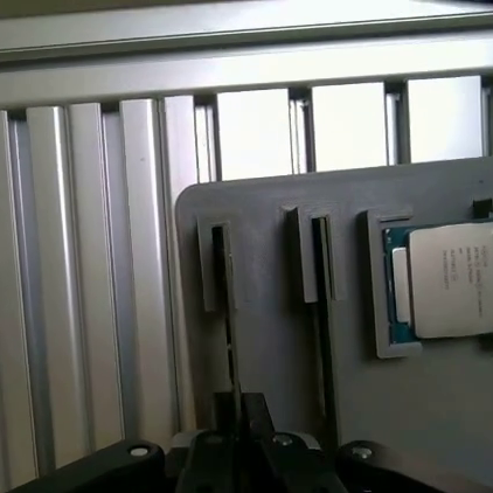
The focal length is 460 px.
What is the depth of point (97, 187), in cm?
19.8
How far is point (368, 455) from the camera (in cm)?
10.3
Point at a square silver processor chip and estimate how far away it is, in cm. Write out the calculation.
Location: (458, 262)
Endpoints: (458, 225), (464, 335)
Size in pixels = √((464 - 458)² + (335 - 225)²) = 110 px
Real size ≈ 4.3 cm
Distance from the camera = focal length · real size / size in pixels = 460 · 4.3 / 110 = 18.0 cm
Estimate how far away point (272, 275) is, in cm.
19.1
